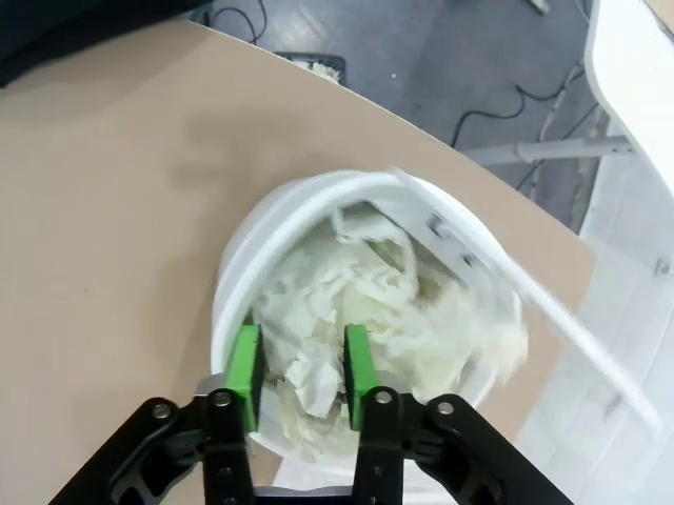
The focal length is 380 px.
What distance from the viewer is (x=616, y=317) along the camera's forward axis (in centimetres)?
115.6

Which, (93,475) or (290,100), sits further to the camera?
(290,100)

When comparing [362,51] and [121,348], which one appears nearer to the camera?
[121,348]

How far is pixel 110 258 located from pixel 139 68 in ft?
0.435

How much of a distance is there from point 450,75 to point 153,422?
1.423m

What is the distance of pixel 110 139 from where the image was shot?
0.217 metres

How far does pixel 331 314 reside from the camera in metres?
0.161

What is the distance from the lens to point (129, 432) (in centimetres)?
8.3

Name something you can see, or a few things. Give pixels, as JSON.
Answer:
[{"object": "bucket", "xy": [238, 274]}]

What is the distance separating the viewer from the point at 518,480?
2.78 inches

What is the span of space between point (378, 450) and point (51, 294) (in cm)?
26.1

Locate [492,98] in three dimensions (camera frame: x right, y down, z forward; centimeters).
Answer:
(59.4, -63.1, 129.8)

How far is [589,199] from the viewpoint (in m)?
1.450

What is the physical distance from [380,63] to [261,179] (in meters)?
1.095

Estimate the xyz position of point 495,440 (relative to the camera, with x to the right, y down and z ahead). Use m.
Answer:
(0.040, 0.045, 0.085)

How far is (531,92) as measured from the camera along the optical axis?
1353 mm

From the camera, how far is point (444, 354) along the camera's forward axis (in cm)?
17.3

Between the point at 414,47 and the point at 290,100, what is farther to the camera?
the point at 414,47
